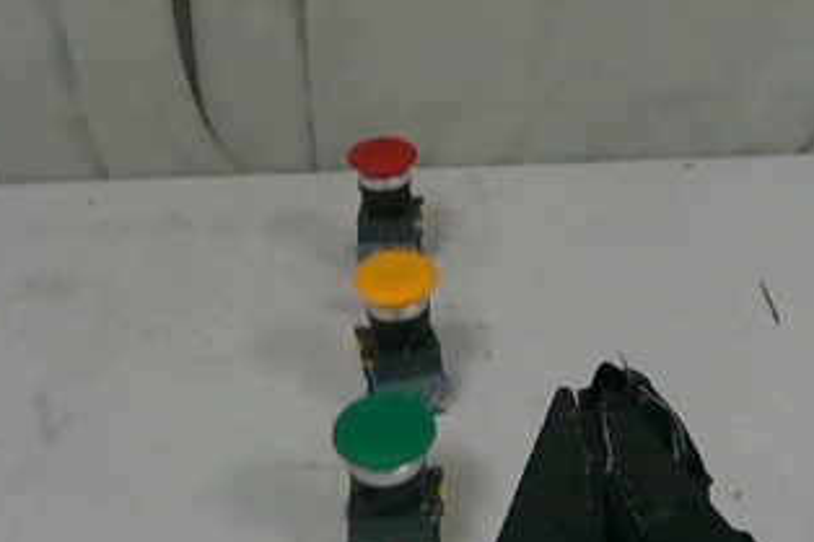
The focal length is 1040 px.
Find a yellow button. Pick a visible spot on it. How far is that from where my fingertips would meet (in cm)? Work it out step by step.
Where the fingertips would meet: at (545, 408), depth ≈ 10.0 cm
Yellow button: at (395, 278), depth ≈ 46.0 cm
Forward = object depth − fingertip depth = 46.0 − 10.0 = 36.0 cm
Right of the fingertips ≈ -3.8 cm
Down from the fingertips ≈ 2.3 cm
Total distance = √(forward² + right² + down²) = √(36.0² + (-3.8)² + 2.3²) = 36.3 cm
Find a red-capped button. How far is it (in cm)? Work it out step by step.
Location: (377, 156)
Edge pixels: (348, 159), (416, 159)
Size in pixels = 416 − 348 = 68 px
Actual size ≈ 3.7 cm
Distance from the camera = focal length × actual size / size in pixels = 1040 × 3.7 / 68 = 56.6 cm
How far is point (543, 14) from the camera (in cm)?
62.6
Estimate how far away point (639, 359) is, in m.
0.526
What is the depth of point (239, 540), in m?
0.433
